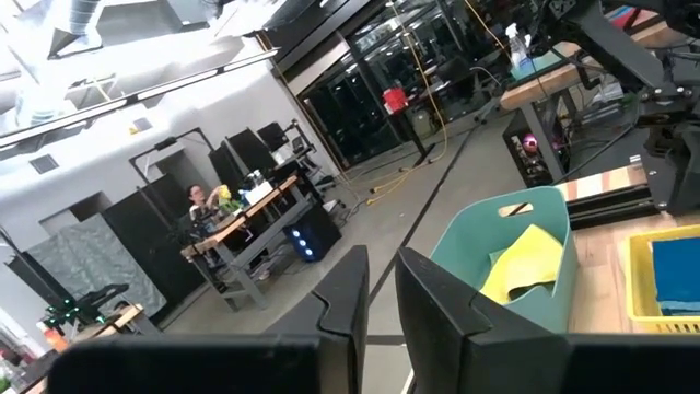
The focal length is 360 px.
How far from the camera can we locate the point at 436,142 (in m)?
4.973

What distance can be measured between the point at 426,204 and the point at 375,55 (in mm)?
2581

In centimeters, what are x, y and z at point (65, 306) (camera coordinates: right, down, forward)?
(-209.5, 77.8, 255.5)

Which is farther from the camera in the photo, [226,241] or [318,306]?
[226,241]

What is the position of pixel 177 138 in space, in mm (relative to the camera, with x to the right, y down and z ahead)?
(-2193, -778, 4430)

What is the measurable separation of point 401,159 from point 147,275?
386.1cm

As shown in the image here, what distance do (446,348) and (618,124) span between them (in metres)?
2.671

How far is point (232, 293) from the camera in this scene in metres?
3.715

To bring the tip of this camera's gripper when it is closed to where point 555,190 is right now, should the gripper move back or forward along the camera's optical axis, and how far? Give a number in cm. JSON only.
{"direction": "forward", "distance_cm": 44.6}

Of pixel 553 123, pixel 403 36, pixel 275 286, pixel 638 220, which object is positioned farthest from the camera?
pixel 403 36

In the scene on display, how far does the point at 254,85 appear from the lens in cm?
543.5

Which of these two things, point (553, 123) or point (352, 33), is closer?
point (553, 123)

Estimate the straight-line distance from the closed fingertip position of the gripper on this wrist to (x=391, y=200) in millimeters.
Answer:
4135

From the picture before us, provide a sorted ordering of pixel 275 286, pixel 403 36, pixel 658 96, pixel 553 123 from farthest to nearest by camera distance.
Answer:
pixel 403 36
pixel 275 286
pixel 553 123
pixel 658 96

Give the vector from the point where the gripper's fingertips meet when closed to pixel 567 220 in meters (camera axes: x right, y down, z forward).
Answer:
(0.315, 0.011, 0.422)

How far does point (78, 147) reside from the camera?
4.149m

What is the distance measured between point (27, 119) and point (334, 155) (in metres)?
3.780

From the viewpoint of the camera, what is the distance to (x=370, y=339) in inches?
86.06

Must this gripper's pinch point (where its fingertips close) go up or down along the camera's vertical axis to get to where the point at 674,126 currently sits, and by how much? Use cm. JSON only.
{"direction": "up", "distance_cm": 10.6}

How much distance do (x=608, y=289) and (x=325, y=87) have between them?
5.457 metres

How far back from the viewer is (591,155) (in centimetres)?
197.0

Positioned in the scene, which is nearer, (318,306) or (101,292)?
(318,306)

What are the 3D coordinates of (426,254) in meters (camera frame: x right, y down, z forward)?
(0.546, 0.400, 2.622)

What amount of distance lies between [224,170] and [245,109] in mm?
1548

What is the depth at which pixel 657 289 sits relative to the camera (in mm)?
411

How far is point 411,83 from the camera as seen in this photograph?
477.7 centimetres

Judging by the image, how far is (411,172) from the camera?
15.486 feet
